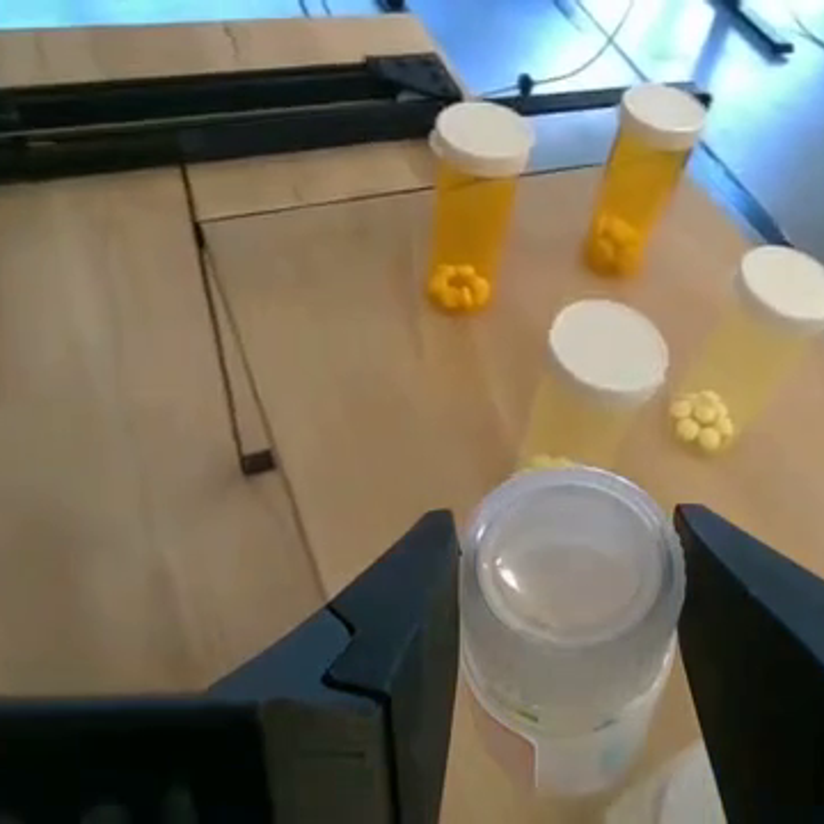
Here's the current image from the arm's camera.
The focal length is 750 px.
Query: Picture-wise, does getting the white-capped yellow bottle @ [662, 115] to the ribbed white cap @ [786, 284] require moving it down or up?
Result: down
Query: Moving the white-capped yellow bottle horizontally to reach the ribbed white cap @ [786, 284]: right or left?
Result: right
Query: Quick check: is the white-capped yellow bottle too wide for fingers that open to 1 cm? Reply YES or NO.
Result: YES
